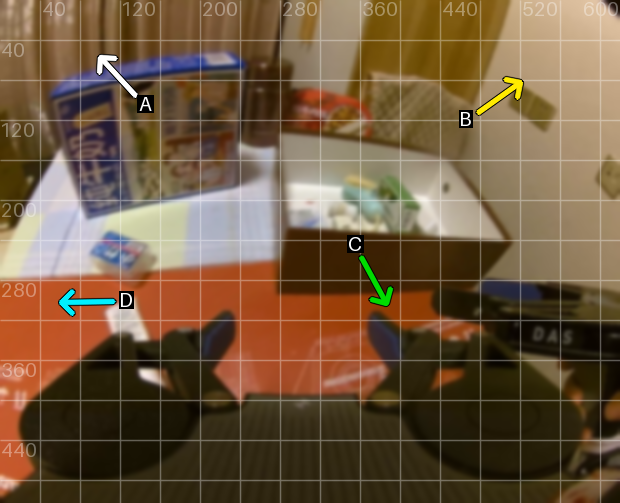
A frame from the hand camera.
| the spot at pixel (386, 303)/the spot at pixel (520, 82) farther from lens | the spot at pixel (520, 82) |
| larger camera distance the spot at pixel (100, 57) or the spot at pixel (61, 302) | the spot at pixel (100, 57) |
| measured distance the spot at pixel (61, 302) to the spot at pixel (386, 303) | 458 mm |
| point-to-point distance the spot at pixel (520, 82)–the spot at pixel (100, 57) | 1721 mm |
